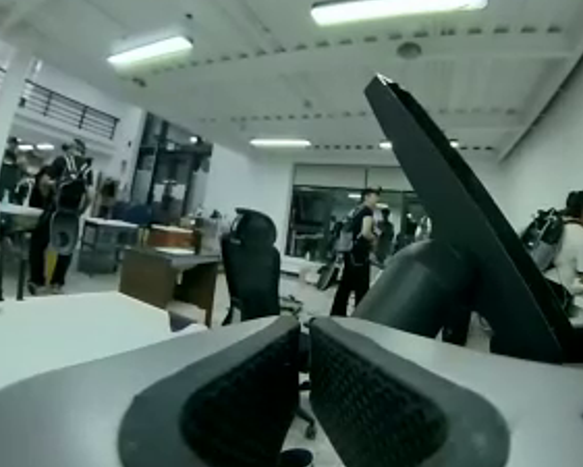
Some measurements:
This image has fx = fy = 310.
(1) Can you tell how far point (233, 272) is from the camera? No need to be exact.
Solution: 1.7 m
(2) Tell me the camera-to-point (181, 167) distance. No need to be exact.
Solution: 4.8 m
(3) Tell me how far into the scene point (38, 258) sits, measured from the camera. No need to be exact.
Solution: 3.0 m
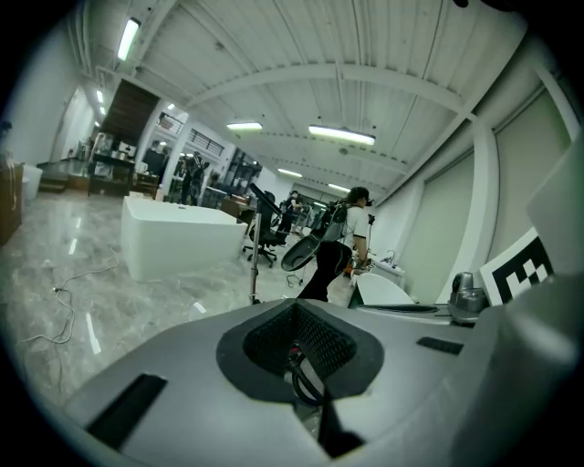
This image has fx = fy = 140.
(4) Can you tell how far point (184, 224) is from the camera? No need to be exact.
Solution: 1.1 m
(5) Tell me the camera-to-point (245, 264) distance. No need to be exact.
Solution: 2.0 m
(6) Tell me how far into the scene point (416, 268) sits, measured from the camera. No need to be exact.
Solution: 1.6 m
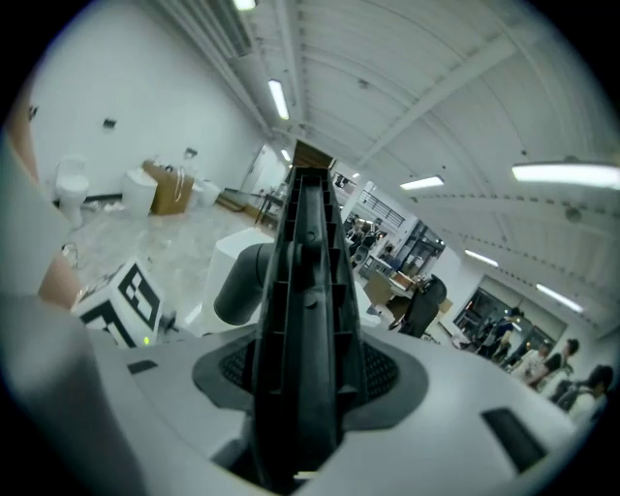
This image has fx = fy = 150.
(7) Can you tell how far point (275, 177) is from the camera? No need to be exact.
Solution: 5.6 m
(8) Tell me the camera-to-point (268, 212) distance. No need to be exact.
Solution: 4.0 m
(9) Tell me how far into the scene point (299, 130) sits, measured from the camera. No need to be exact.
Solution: 3.4 m
